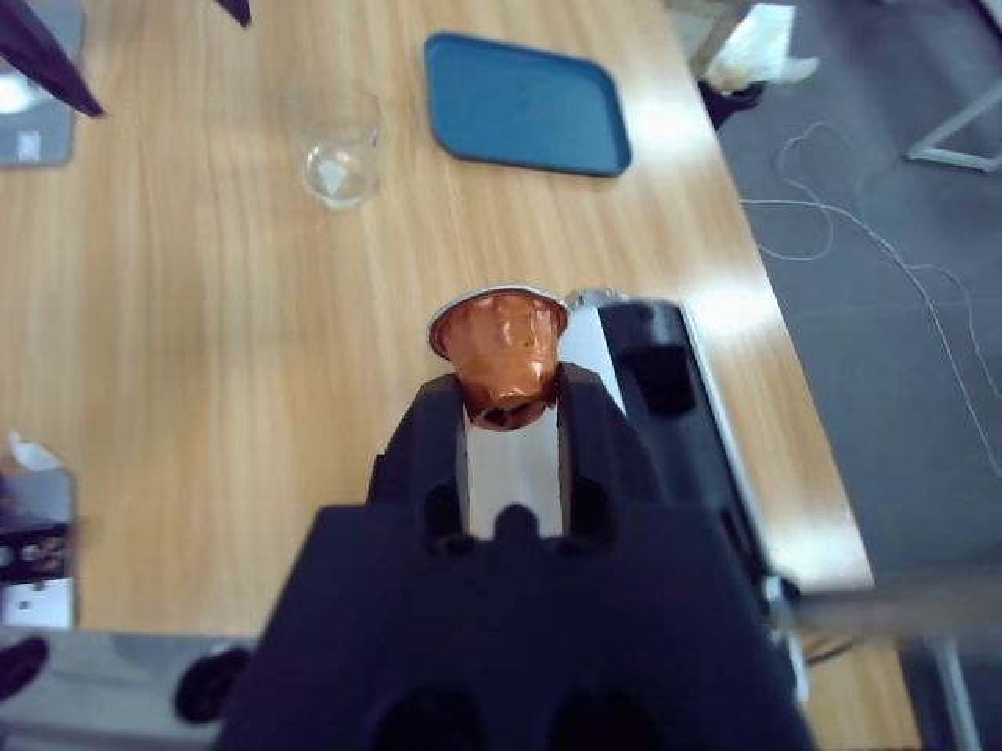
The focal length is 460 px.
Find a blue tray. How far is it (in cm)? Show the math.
Position in the image: (506, 102)
Endpoints: (429, 92), (622, 117)
Size in pixels = sqrt((622 - 429)**2 + (117 - 92)**2) = 195 px
Real size ~ 23.7 cm
Depth = focal length * real size / size in pixels = 460 * 23.7 / 195 = 55.9 cm
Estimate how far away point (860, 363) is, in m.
1.689
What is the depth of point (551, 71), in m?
0.572
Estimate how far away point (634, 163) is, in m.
0.569
